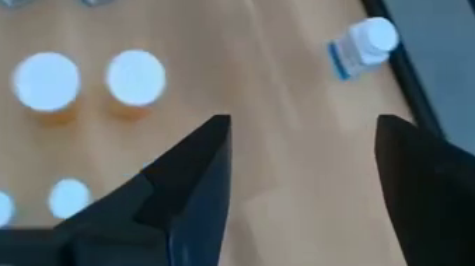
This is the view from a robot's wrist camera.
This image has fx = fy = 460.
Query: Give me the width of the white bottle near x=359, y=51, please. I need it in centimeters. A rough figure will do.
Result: about 5cm
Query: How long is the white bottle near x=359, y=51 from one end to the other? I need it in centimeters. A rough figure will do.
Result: about 8cm
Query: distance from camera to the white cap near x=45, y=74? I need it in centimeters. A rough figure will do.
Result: about 33cm
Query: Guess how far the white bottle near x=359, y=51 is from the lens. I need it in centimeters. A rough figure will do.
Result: about 49cm
